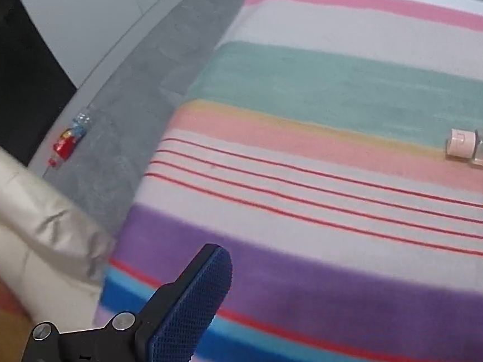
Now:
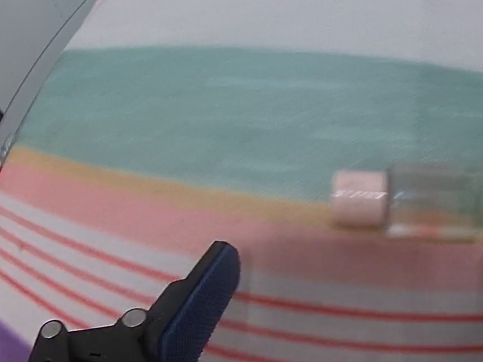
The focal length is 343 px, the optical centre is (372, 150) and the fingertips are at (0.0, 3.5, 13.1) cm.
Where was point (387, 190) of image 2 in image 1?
[476, 141]
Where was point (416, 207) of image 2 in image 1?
out of view
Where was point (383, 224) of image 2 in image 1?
[471, 158]
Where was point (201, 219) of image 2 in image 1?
[373, 152]
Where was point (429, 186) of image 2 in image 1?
out of view
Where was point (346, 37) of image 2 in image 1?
[444, 63]
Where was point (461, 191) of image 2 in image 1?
out of view
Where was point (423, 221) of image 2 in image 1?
out of view
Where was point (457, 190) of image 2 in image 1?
out of view
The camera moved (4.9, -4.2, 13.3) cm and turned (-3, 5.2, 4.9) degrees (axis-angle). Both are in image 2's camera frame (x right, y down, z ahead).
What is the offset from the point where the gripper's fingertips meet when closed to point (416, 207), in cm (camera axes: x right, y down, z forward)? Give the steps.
In image 1: out of view, so can't triangulate
Estimated depth ≈ 13.2 cm
Right of the camera = (x − centre x) × depth / focal length = (416 − 372) × 13.2 / 343 = 1.7 cm
Down from the camera = (y − centre y) × depth / focal length = (207 − 150) × 13.2 / 343 = 2.2 cm
Offset = (right, down, depth) − fingertips = (1.7, 2.2, 13.2) − (0.0, 3.5, 13.1) = (1.7, -1.3, 0.1) cm
If I closed now, would that point be between the fingertips? maybe
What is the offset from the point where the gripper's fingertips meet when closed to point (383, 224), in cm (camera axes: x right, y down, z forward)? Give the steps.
In image 1: (471, 158)
Lens distortion: small
Corrected for the turn = (471, 158) rotated by (3, -5.2, -4.9) degrees = (438, 133)
Parallax in y = 133 − 224 = -91 px
Pixels from centre = 133 − 150 = -17 px
Depth = (focal length × move down − pixels from centre × move ahead) / parallax = (343 × (-4.2) − (-17) × 13.3) / (-91) = (-1440.6 − (-226.1)) / (-91) = -1214.5 / (-91) = 13.3 cm
Right of the camera = (x − centre x) × depth / focal length = (383 − 372) × 13.3 / 343 = 0.4 cm
Down from the camera = (y − centre y) × depth / focal length = (224 − 150) × 13.3 / 343 = 2.9 cm
Offset = (right, down, depth) − fingertips = (0.4, 2.9, 13.3) − (0.0, 3.5, 13.1) = (0.4, -0.6, 0.2) cm
If I closed now, would that point be between the fingertips? yes
